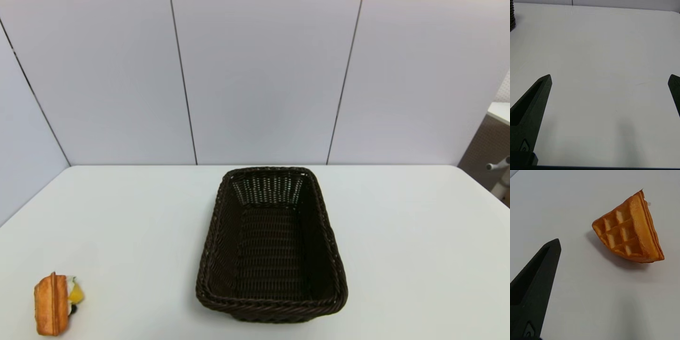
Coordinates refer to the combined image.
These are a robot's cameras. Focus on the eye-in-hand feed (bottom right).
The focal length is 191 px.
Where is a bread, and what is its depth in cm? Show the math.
Pixel: (630, 230)
Opposite edges: (601, 240), (653, 224)
Size in the image = sqrt((653 - 601)^2 + (240 - 224)^2) = 54 px
Actual size ≈ 7.0 cm
Distance from the camera = focal length * actual size / size in the image = 191 * 7.0 / 54 = 24.8 cm
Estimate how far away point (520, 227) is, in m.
0.31
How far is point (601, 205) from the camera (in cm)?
35.9
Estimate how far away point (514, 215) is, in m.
0.33
